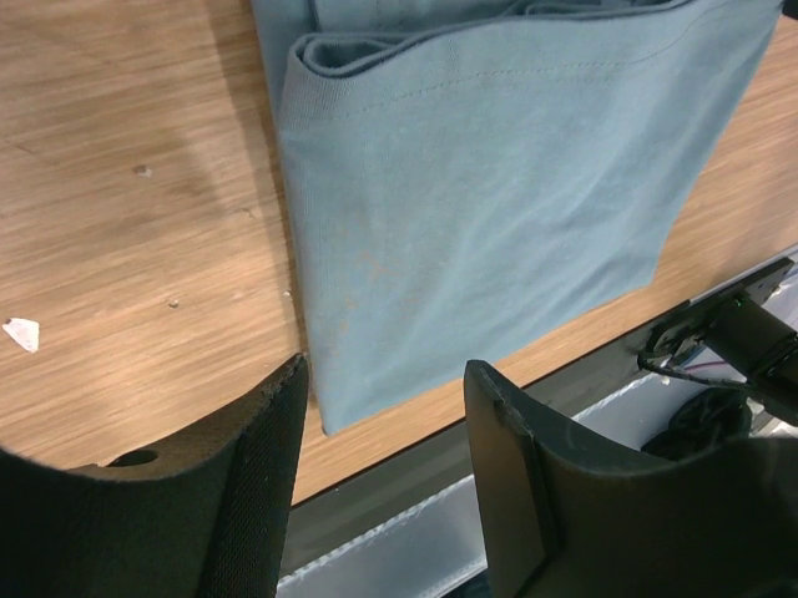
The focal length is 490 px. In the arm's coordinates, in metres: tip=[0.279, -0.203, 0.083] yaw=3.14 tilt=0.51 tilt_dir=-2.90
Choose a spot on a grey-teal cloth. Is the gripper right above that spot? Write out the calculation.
Grey-teal cloth: at (494, 158)
Going straight down, the gripper lands at: (318, 259)
Gap right in the image ~ 0.075 m
Gap up in the image ~ 0.025 m
Image right, in the arm's axes = (cos(yaw), sin(yaw)) = (cos(3.14), sin(3.14)) = (-1.000, 0.002)
Image up, in the arm's axes = (-sin(yaw), cos(yaw)) = (-0.002, -1.000)
Move = gap right * image right + gap up * image up = 0.075 * (-1.000, 0.002) + 0.025 * (-0.002, -1.000) = (-0.075, -0.025) m
Target = tip + move = (0.279, -0.203) + (-0.075, -0.025) = (0.204, -0.228) m
Distance to move = sqrt((-0.075)**2 + (-0.025)**2) = 0.079 m
Lined up (within 0.02 m)? 0.079 >= 0.02, so no
